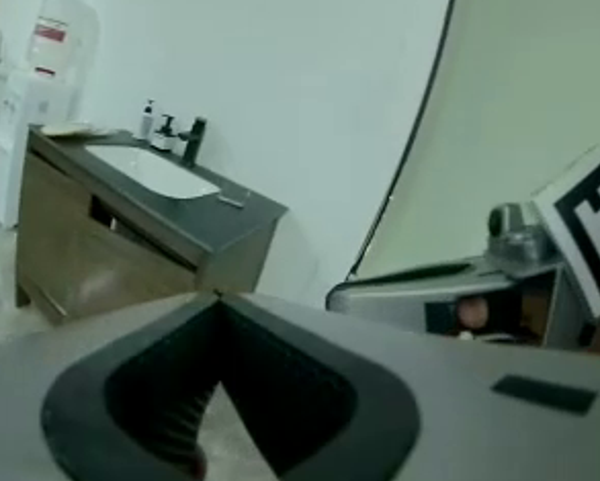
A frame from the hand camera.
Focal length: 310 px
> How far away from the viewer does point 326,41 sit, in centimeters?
Approx. 86.6 cm
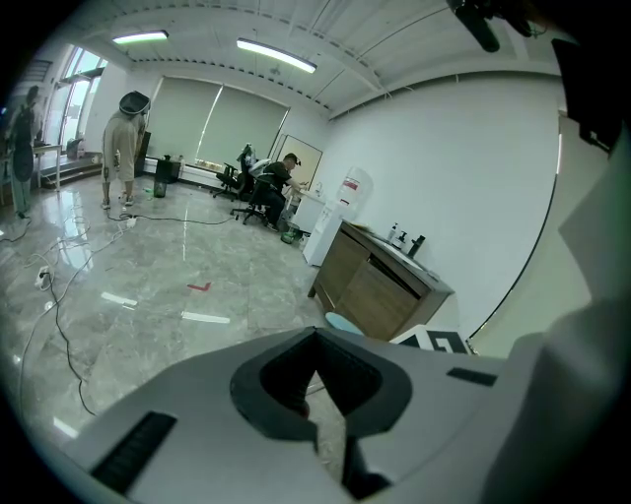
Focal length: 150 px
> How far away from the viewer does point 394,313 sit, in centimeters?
Approx. 62.3 cm
